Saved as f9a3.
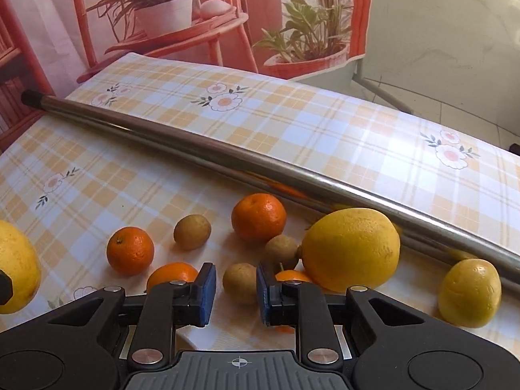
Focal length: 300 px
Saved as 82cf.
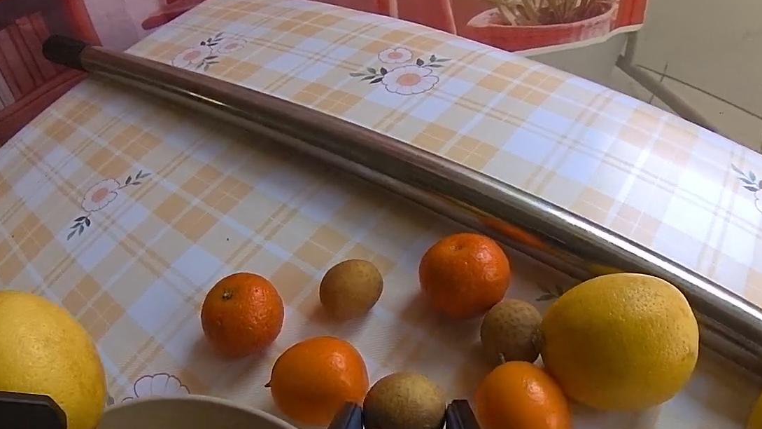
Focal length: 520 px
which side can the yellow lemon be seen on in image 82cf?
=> left
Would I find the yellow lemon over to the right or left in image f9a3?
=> right
